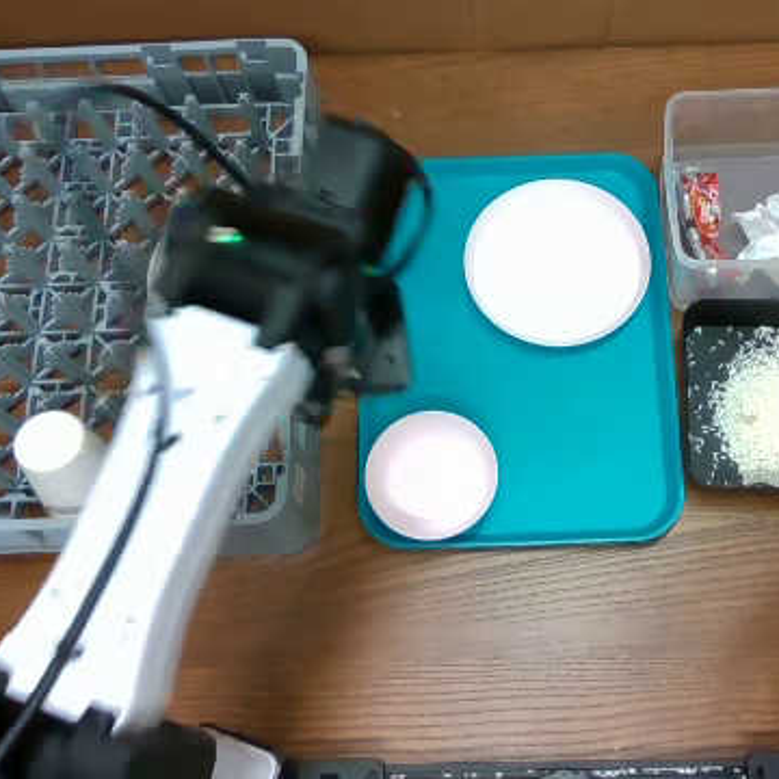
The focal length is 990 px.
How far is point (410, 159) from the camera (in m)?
0.550
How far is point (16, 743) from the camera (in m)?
0.445
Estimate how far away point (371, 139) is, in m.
0.523
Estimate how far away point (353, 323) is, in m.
0.503
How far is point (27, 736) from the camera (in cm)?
44.6
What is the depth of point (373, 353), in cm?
62.9
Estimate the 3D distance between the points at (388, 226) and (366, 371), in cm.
11.5
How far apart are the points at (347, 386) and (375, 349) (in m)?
0.030
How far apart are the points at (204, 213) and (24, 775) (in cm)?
26.8
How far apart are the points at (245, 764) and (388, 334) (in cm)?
28.9
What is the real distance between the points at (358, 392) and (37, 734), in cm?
26.9
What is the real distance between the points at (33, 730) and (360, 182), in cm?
30.6
